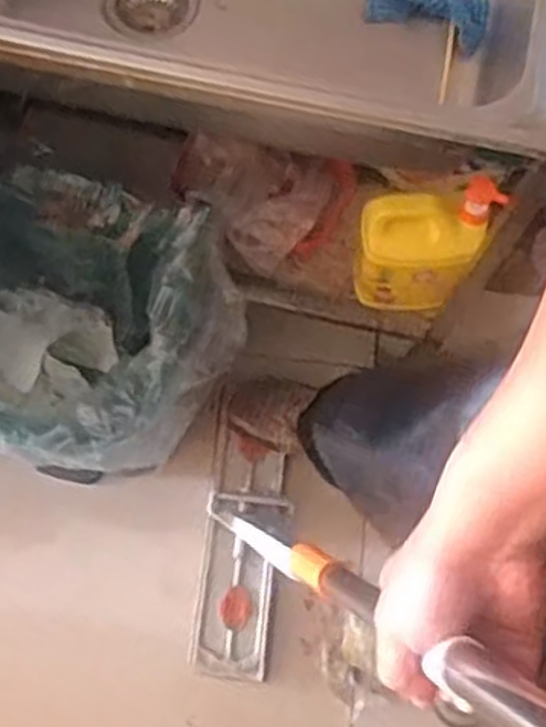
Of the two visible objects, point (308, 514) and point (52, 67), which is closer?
point (52, 67)

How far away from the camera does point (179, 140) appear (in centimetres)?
112.0

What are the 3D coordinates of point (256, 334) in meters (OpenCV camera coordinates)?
(-0.027, -0.049, 1.455)

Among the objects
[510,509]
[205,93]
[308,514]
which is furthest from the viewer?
[308,514]

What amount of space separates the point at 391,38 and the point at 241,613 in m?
0.822

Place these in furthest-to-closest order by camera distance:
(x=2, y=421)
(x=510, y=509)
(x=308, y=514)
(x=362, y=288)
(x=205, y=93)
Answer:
(x=308, y=514) > (x=362, y=288) > (x=2, y=421) > (x=205, y=93) > (x=510, y=509)

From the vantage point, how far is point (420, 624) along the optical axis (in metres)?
0.476

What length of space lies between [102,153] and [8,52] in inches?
14.62

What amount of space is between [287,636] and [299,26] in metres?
0.843

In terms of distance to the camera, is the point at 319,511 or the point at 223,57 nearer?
the point at 223,57

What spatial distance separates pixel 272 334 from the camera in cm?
145.2

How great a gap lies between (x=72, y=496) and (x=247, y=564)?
49.8cm

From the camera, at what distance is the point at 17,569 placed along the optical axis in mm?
1661

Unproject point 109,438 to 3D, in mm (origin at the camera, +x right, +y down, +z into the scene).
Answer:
(-177, 78, 970)

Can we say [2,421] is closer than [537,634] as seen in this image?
No

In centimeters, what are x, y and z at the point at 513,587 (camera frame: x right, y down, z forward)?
(12.1, 11.1, 47.3)

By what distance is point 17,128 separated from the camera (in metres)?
1.089

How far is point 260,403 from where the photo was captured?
1.363 metres

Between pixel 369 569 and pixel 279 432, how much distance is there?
0.233 m

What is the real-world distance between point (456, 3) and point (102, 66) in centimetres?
44.5

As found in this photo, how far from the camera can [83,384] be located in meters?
1.136

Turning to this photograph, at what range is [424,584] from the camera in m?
0.475

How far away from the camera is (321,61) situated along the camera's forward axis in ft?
3.277
